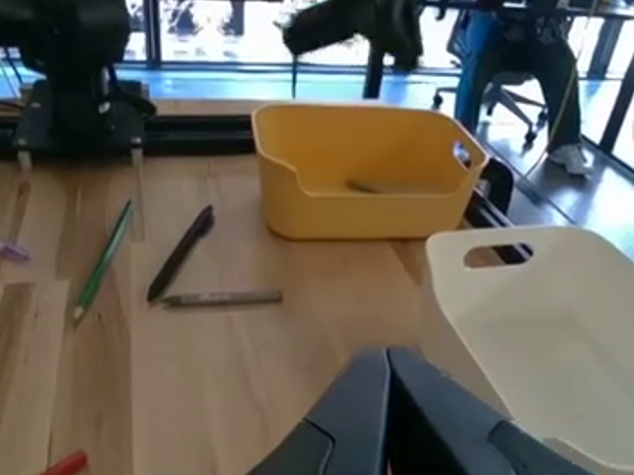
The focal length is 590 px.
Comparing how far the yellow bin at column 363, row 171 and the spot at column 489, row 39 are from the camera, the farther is the spot at column 489, row 39.
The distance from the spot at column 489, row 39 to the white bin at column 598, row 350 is 2.78 m.
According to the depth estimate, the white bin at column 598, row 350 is 0.41 m from the camera.
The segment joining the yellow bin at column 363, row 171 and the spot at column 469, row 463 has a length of 0.57 m.
